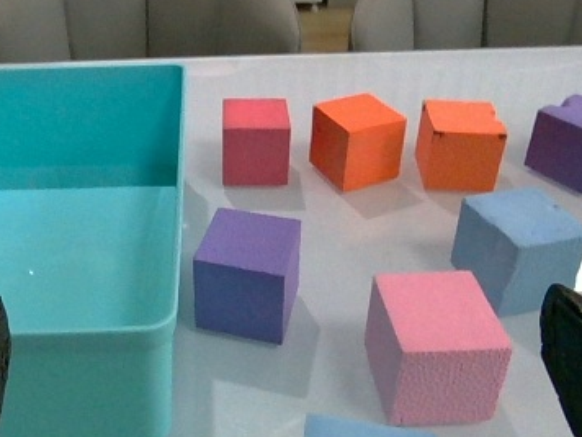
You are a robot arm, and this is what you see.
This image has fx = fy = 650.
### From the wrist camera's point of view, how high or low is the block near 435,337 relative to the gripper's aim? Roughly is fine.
0.19 m down

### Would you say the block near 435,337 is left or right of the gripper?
right

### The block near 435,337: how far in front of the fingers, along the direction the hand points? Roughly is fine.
approx. 0.17 m

